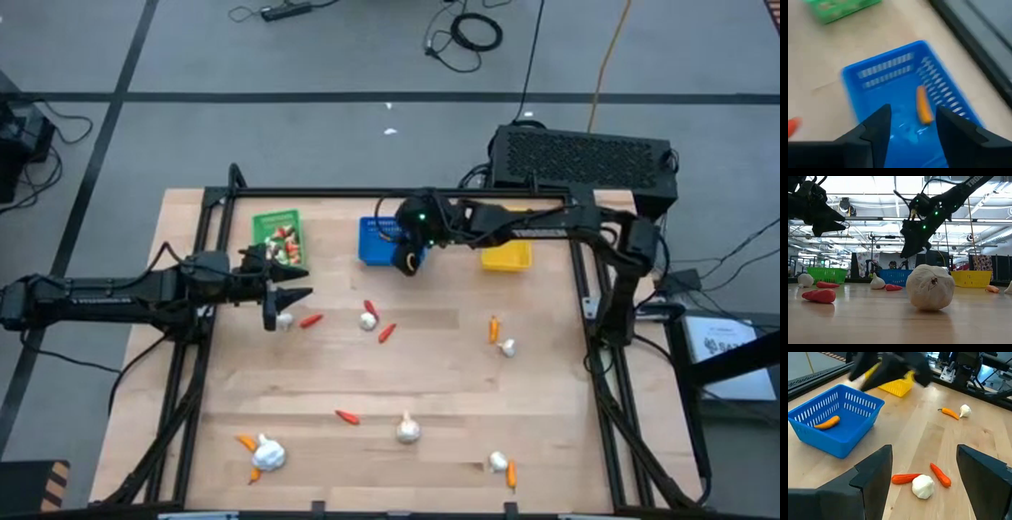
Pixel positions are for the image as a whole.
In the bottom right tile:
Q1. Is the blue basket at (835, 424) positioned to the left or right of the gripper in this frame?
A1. left

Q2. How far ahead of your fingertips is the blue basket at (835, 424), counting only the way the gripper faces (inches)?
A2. 9.5

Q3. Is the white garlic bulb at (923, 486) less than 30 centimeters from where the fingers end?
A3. Yes.

